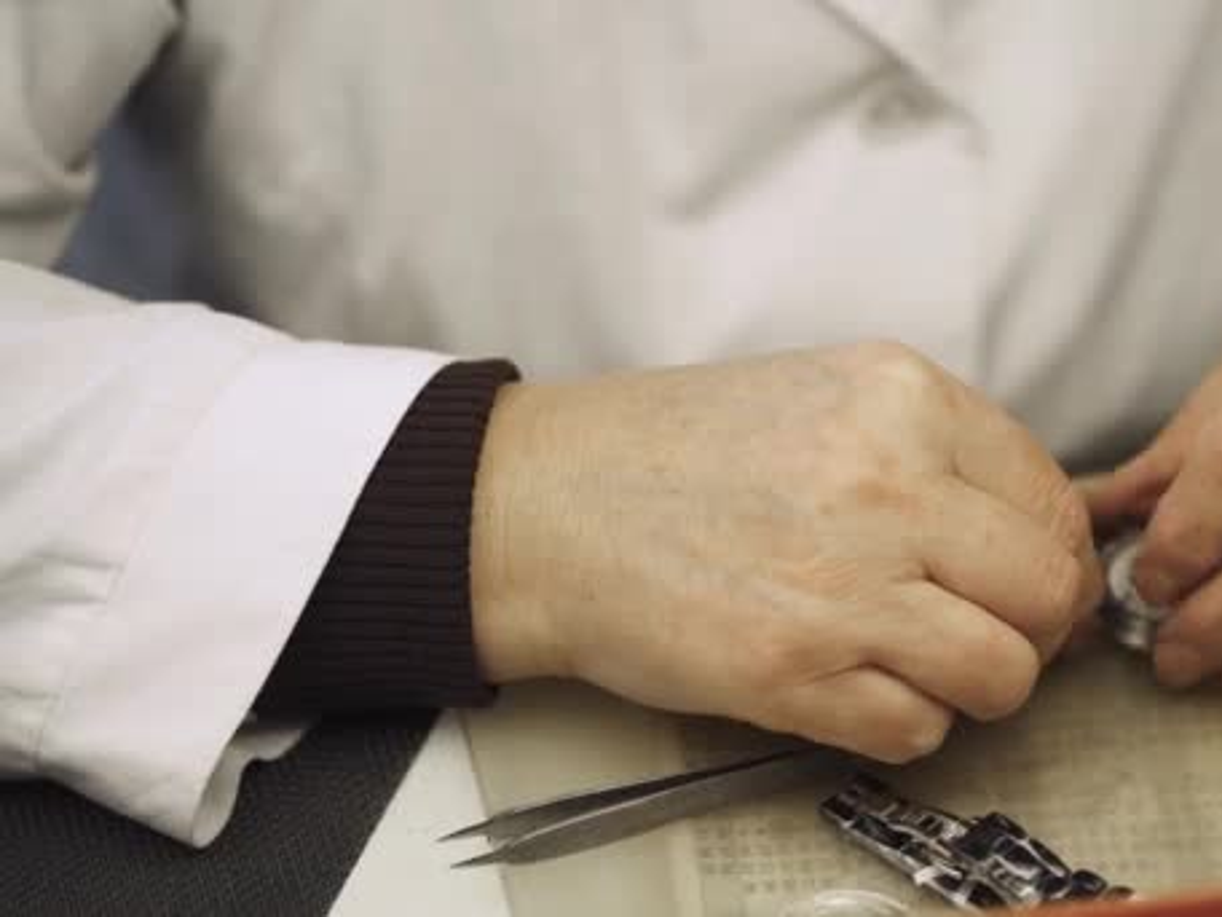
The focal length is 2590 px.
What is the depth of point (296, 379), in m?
0.46
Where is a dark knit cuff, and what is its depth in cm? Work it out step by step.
Location: (400, 569)
Opposite edges: (349, 709), (475, 363)
Size in the image = √((475 − 349)² + (709 − 363)²) = 368 px
Actual size ≈ 6.5 cm
Distance = focal length × actual size / size in the image = 2590 × 6.5 / 368 = 45.7 cm
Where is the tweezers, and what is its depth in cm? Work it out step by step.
Location: (641, 805)
Opposite edges: (443, 837), (845, 757)
Size in the image = √((845 − 443)² + (837 − 757)²) = 410 px
Actual size ≈ 7.1 cm
Distance = focal length × actual size / size in the image = 2590 × 7.1 / 410 = 44.9 cm
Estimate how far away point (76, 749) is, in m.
0.44
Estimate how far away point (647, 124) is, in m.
0.50
